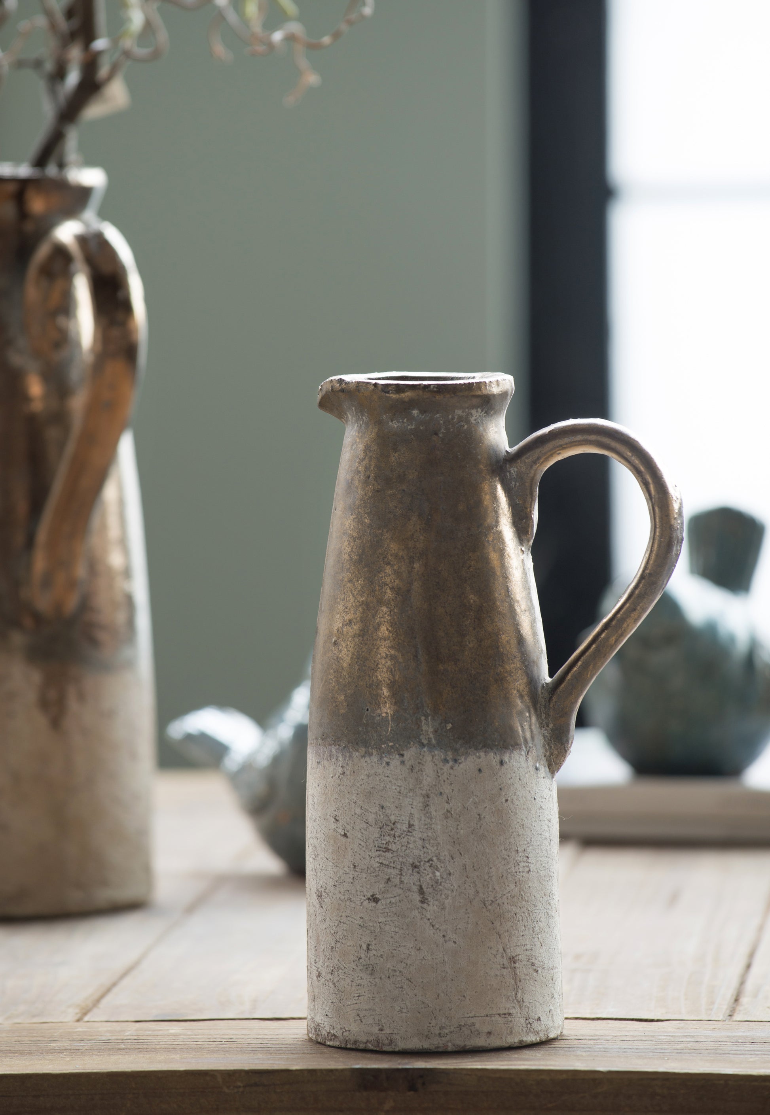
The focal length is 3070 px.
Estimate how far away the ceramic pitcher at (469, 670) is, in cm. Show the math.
Endpoints: (499, 371), (477, 1049)
True span ≈ 33.4 cm
Span in the image = sqrt((499 - 477)^2 + (1049 - 371)^2) = 678 px
Depth = focal length * true span / span in the image = 3070 * 33.4 / 678 = 151.2 cm
